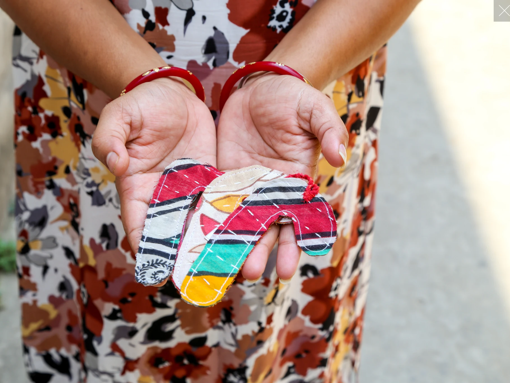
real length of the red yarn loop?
2 centimetres
